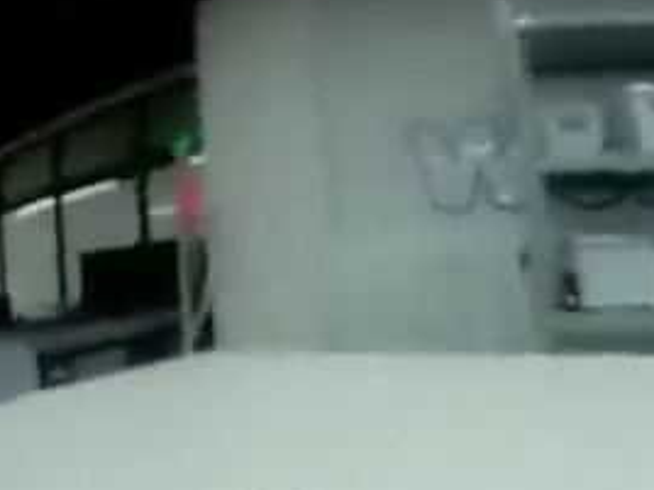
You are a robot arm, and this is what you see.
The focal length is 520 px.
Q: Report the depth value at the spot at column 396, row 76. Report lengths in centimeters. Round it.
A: 268 centimeters
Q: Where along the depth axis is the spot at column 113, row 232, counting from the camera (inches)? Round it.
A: 148 inches
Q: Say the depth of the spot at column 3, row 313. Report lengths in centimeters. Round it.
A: 215 centimeters
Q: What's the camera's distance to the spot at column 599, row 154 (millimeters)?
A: 1783 millimeters
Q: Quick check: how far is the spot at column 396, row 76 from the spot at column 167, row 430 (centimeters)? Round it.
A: 251 centimeters
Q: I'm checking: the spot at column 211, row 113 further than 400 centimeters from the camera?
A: no
